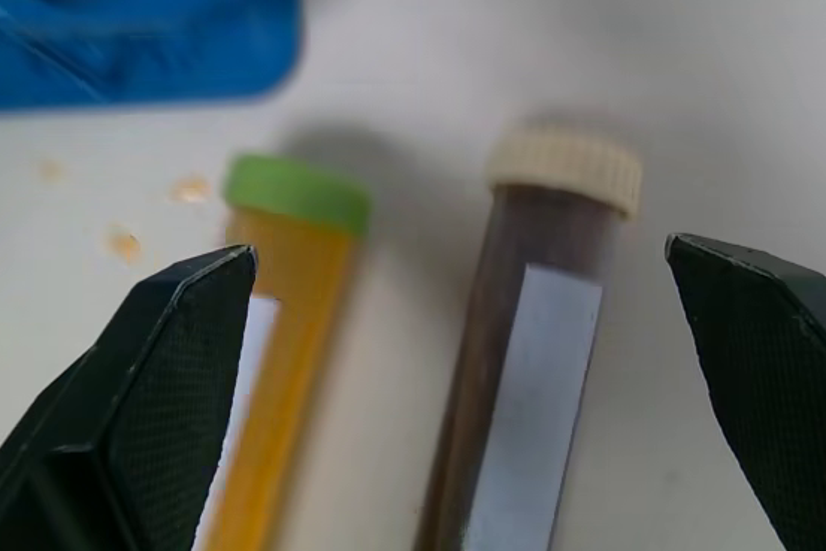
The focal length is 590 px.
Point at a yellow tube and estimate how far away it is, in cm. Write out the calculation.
Position in the image: (271, 368)
Edge pixels: (279, 512), (299, 163)
Size in the image = √((299 − 279)² + (512 − 163)²) = 350 px
Physical size ≈ 7.6 cm
Distance from the camera = focal length × physical size ÷ size in the image = 590 × 7.6 ÷ 350 = 12.8 cm
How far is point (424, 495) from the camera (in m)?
0.131
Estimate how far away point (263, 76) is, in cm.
15.2
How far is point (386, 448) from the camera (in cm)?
13.3
